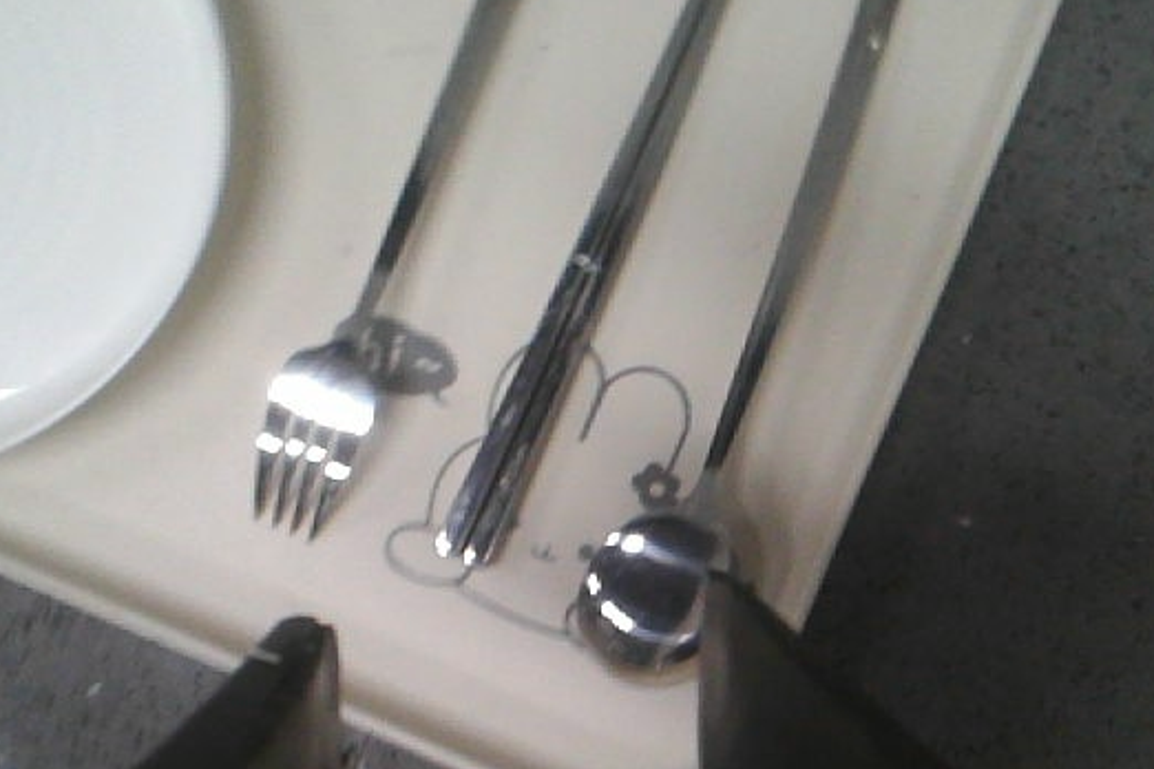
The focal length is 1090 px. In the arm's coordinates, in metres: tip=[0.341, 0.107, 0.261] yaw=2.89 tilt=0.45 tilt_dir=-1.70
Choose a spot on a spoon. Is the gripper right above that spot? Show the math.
Spoon: at (637, 611)
Spot straight below the gripper: (565, 576)
Gap right in the image ≈ 0.017 m
Gap up in the image ≈ -0.007 m
Image right, in the arm's axes = (cos(yaw), sin(yaw)) = (cos(2.89), sin(2.89)) = (-0.969, 0.249)
Image up, in the arm's axes = (-sin(yaw), cos(yaw)) = (-0.249, -0.969)
Move = gap right × image right + gap up × image up = 0.017 × (-0.969, 0.249) + (-0.007) × (-0.249, -0.969) = (-0.015, 0.011) m
New position = tip + move = (0.341, 0.107) + (-0.015, 0.011) = (0.326, 0.118) m
Distance to move = √((-0.015)² + 0.011²) = 0.019 m
Lined up (within 0.02 m)? 0.019 < 0.02, so yes
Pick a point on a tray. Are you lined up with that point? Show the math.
Tray: at (118, 511)
Spot straight below the gripper: (565, 576)
Gap right in the image ≈ -0.110 m
Gap up in the image ≈ 0.018 m
Image right, in the arm's axes = (cos(yaw), sin(yaw)) = (cos(2.89), sin(2.89)) = (-0.969, 0.249)
Image up, in the arm's axes = (-sin(yaw), cos(yaw)) = (-0.249, -0.969)
Move = gap right × image right + gap up × image up = -0.110 × (-0.969, 0.249) + 0.018 × (-0.249, -0.969) = (0.102, -0.045) m
New position = tip + move = (0.341, 0.107) + (0.102, -0.045) = (0.443, 0.062) m
Distance to move = √(0.102² + (-0.045)²) = 0.111 m
Lined up (within 0.02 m)? 0.111 ≥ 0.02, so no
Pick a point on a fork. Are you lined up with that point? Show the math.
Fork: at (323, 394)
Spot straight below the gripper: (565, 576)
Gap right in the image ≈ -0.058 m
Gap up in the image ≈ 0.046 m
Image right, in the arm's axes = (cos(yaw), sin(yaw)) = (cos(2.89), sin(2.89)) = (-0.969, 0.249)
Image up, in the arm's axes = (-sin(yaw), cos(yaw)) = (-0.249, -0.969)
Move = gap right × image right + gap up × image up = -0.058 × (-0.969, 0.249) + 0.046 × (-0.249, -0.969) = (0.045, -0.059) m
New position = tip + move = (0.341, 0.107) + (0.045, -0.059) = (0.386, 0.048) m
Distance to move = √(0.045² + (-0.059)²) = 0.074 m
Lined up (within 0.02 m)? 0.074 ≥ 0.02, so no
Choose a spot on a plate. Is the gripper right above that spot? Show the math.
Plate: at (18, 69)
Spot straight below the gripper: (565, 576)
Gap right in the image ≈ -0.132 m
Gap up in the image ≈ 0.128 m
Image right, in the arm's axes = (cos(yaw), sin(yaw)) = (cos(2.89), sin(2.89)) = (-0.969, 0.249)
Image up, in the arm's axes = (-sin(yaw), cos(yaw)) = (-0.249, -0.969)
Move = gap right × image right + gap up × image up = -0.132 × (-0.969, 0.249) + 0.128 × (-0.249, -0.969) = (0.096, -0.157) m
New position = tip + move = (0.341, 0.107) + (0.096, -0.157) = (0.437, -0.050) m
Distance to move = √(0.096² + (-0.157)²) = 0.184 m
Lined up (within 0.02 m)? 0.184 ≥ 0.02, so no
